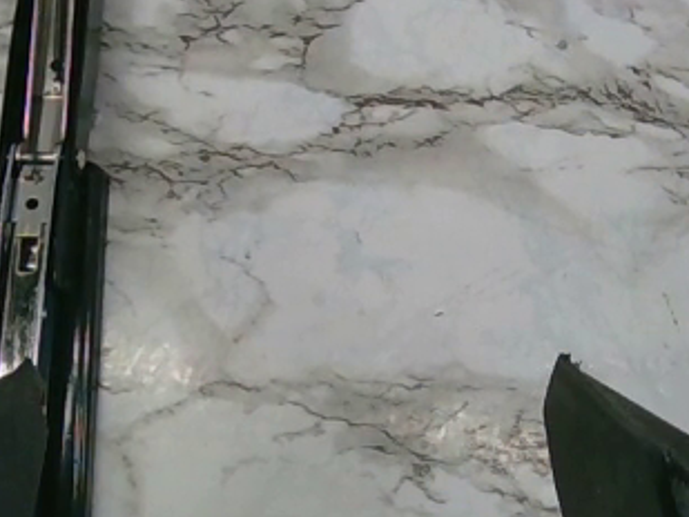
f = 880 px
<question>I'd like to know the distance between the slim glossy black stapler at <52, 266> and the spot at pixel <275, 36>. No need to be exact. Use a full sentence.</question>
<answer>As the crow flies, the slim glossy black stapler at <52, 266> to the spot at pixel <275, 36> is 11 cm.</answer>
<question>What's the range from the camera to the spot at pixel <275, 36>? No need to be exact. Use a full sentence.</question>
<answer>The camera is separated from the spot at pixel <275, 36> by 31 cm.</answer>
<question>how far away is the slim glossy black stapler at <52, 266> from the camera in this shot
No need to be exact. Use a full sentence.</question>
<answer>From the lens, the slim glossy black stapler at <52, 266> is about 25 cm away.</answer>
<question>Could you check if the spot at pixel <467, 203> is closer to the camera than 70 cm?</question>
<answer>Yep</answer>
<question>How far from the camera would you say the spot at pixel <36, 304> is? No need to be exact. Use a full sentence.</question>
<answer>Relative to the camera, the spot at pixel <36, 304> sits at a depth of 25 cm.</answer>
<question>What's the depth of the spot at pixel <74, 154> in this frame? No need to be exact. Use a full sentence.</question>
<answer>The range from the camera to the spot at pixel <74, 154> is 26 cm.</answer>
